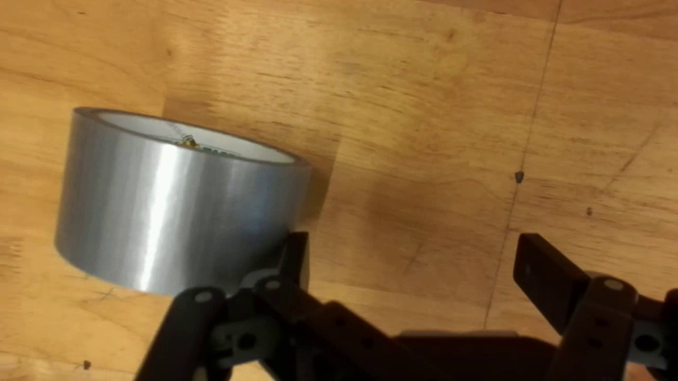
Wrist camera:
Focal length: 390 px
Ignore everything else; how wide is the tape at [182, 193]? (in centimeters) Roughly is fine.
Close to 8 cm.

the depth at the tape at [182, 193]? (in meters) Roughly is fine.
It's 0.13 m away.

